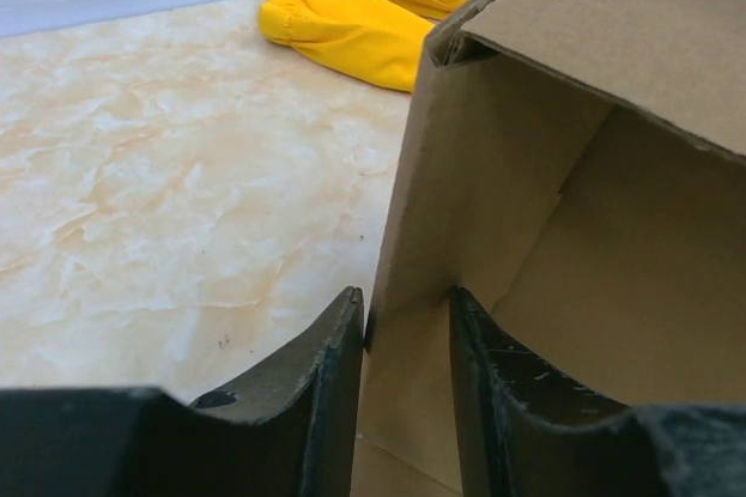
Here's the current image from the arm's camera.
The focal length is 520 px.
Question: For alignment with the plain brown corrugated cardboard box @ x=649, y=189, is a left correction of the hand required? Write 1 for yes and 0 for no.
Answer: 0

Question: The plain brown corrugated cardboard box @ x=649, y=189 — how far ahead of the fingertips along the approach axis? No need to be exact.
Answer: 3 cm.

